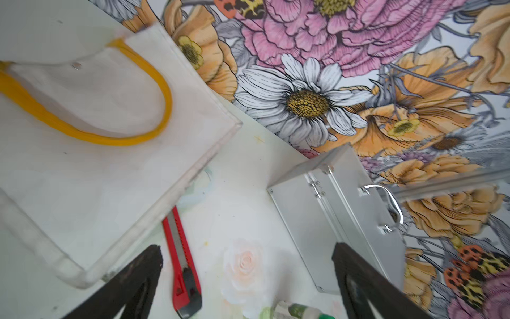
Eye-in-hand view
**Question:** What's the depth of the red knife at <181, 262> in this frame (millimetres)?
**Answer:** ~265 mm

**Question:** How far do I shift left or right to line up with the yellow loop handle at <132, 138> (millimetres)?
**Answer:** 171 mm left

**Question:** Could you tell me the side and height adjustment to line the gripper up with the red knife at <181, 262> (millimetres)?
**Answer:** 101 mm left, 165 mm down

**Question:** how far forward must the claw go to be level with the yellow loop handle at <132, 138>
Report lengths in millimetres.
**Answer:** ~182 mm

